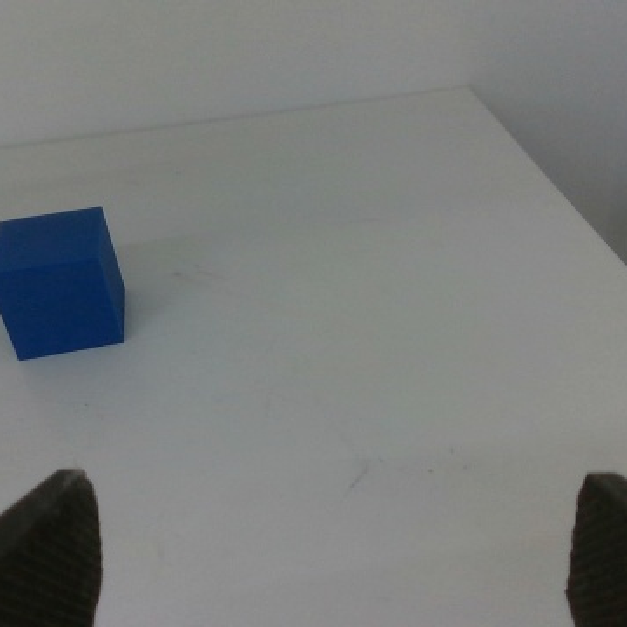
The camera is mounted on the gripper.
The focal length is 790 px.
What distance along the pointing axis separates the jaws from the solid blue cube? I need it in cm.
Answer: Still 24.2 cm.
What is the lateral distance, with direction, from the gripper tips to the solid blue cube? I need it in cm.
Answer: It comes to 11.6 cm left.
